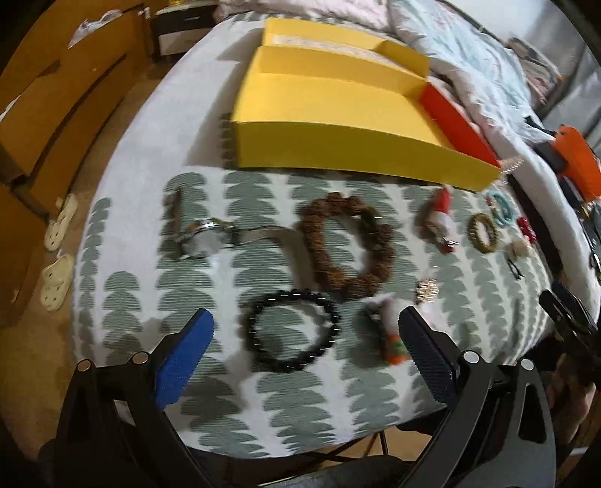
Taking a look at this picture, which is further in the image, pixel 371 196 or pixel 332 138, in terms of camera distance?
pixel 371 196

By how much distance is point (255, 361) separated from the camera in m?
0.147

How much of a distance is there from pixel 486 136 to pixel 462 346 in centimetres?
48.4

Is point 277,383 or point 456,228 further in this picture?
point 456,228

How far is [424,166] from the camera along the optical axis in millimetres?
218

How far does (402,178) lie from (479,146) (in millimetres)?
156

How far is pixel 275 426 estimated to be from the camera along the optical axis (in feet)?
0.437

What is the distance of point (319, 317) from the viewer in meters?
0.176

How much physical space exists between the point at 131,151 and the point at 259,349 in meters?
0.277

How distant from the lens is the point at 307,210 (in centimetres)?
21.1

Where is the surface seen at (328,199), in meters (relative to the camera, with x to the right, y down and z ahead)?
(0.025, -0.042, 0.211)

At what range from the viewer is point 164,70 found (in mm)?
958

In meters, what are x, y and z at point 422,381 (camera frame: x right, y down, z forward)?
(0.111, 0.127, 0.167)

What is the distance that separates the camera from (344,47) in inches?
14.25

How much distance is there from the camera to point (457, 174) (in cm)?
22.6

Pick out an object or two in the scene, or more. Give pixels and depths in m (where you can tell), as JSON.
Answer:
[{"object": "black bead bracelet", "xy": [291, 330]}, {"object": "brown bead bracelet", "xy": [348, 246]}, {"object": "open yellow box", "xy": [338, 124]}, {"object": "silver watch", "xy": [205, 240], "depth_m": 0.167}]

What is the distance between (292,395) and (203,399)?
0.065 metres

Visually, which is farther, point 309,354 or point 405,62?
point 405,62
